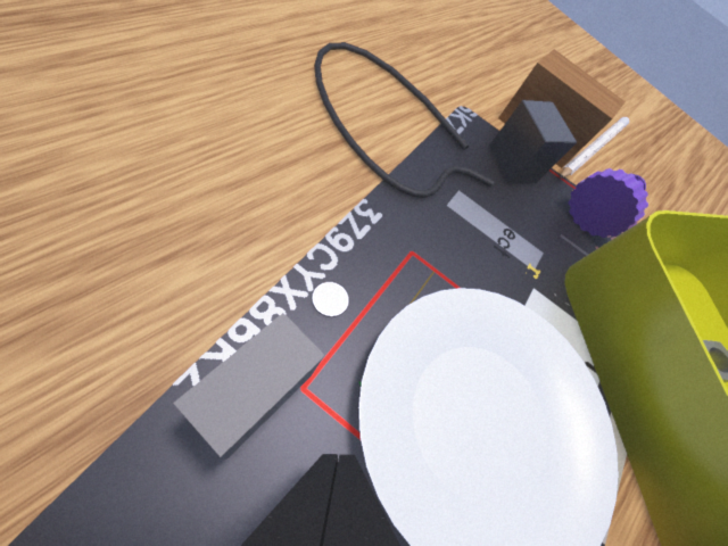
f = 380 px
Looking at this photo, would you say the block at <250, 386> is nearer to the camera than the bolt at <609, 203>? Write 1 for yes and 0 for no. 1
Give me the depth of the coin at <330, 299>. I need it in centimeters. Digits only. 21.1
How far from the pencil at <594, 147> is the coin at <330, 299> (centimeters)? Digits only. 28.5
